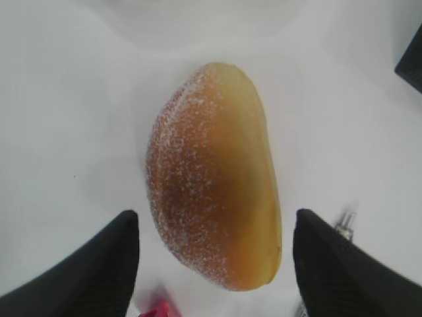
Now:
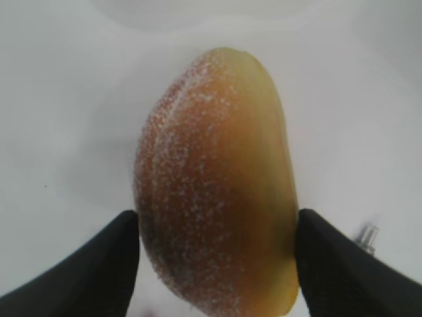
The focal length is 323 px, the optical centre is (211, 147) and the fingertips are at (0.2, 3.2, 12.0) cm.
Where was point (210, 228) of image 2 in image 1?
[201, 200]
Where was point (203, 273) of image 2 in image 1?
[195, 236]
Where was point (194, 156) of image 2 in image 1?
[189, 145]
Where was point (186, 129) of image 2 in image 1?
[183, 125]
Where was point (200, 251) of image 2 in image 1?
[193, 218]
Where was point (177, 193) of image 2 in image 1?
[176, 173]
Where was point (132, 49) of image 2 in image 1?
[141, 63]
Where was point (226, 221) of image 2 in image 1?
[213, 195]
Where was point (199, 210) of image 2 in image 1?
[192, 186]
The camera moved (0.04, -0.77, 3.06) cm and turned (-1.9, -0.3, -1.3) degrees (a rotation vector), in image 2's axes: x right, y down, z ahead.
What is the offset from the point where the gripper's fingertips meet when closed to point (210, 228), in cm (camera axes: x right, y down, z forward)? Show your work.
Same point in image 1: (201, 200)
Lens distortion: small
Corrected for the turn = (201, 200) rotated by (1.9, 0.3, 1.3) degrees = (202, 189)
Parallax in y = 189 - 228 = -39 px
Pixels from centre = 189 - 147 = 42 px
Depth = (focal length · move down - pixels from centre · move ahead) / parallax = (323 · (-0.77) - 42 · 3.06) / (-39) = (-248.71 - 128.52) / (-39) = -377.23 / (-39) = 9.7 cm
Right of the camera = (x - centre x) · depth / focal length = (210 - 211) · 9.7 / 323 = 0.0 cm
Down from the camera = (y - centre y) · depth / focal length = (228 - 147) · 9.7 / 323 = 2.4 cm
Offset = (right, down, depth) - fingertips = (0.0, 2.4, 9.7) - (0.2, 3.2, 12.0) = (-0.2, -0.8, -2.3) cm
Is that point where the fingertips would close? maybe
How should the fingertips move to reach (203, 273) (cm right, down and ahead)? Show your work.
Same point in image 1: (195, 236)
Lens distortion: small
Corrected for the turn = (195, 236) rotated by (1.9, 0.3, 1.3) degrees = (195, 224)
Parallax in y = 224 - 273 = -49 px
Pixels from centre = 224 - 147 = 77 px
Depth = (focal length · move down - pixels from centre · move ahead) / parallax = (323 · (-0.77) - 77 · 3.06) / (-49) = (-248.71 - 235.62) / (-49) = -484.33 / (-49) = 9.9 cm
Right of the camera = (x - centre x) · depth / focal length = (203 - 211) · 9.9 / 323 = -0.2 cm
Down from the camera = (y - centre y) · depth / focal length = (273 - 147) · 9.9 / 323 = 3.9 cm
Offset = (right, down, depth) - fingertips = (-0.2, 3.9, 9.9) - (0.2, 3.2, 12.0) = (-0.4, 0.7, -2.1) cm
Is that point where the fingertips would close? yes
